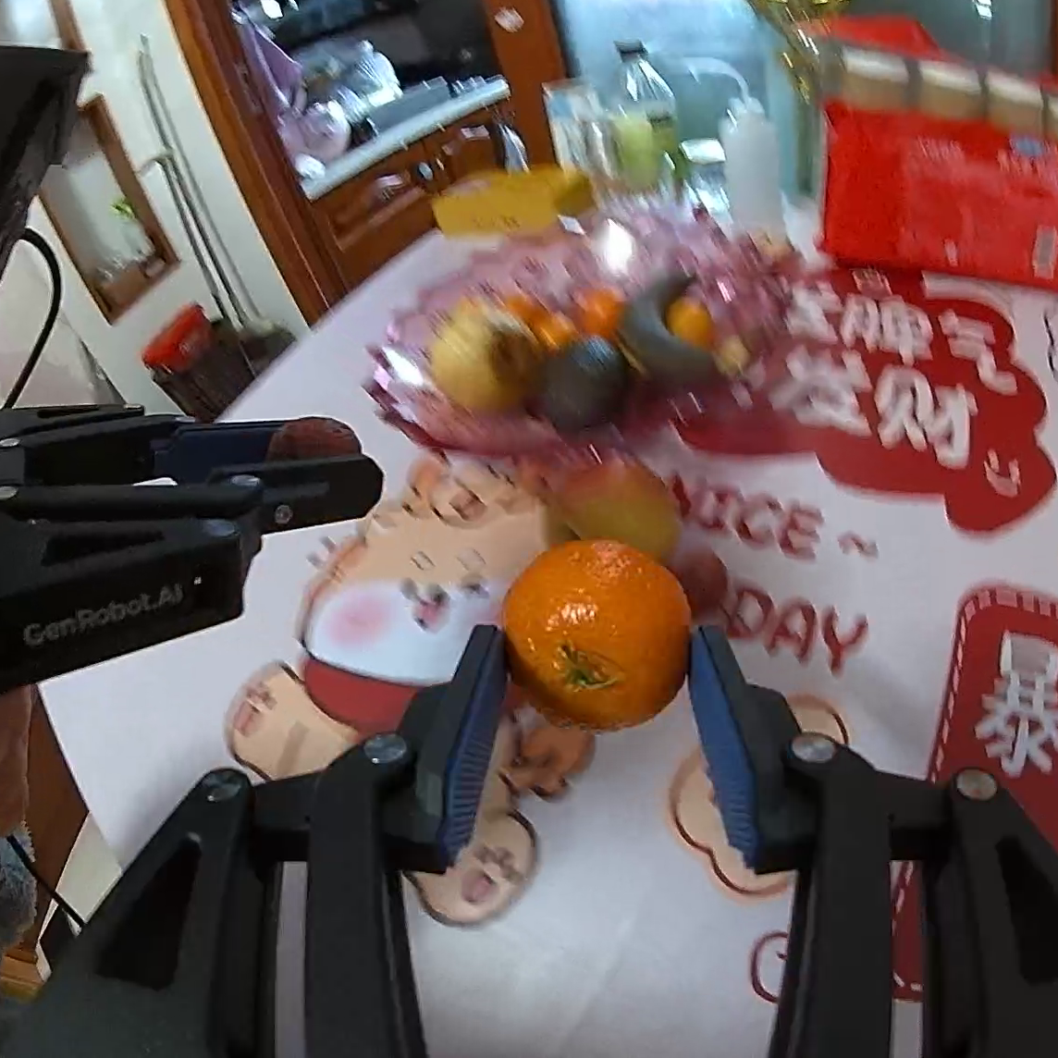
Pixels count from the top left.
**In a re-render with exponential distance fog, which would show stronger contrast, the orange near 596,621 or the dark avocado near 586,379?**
The orange.

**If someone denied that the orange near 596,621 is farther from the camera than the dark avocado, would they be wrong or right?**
Right.

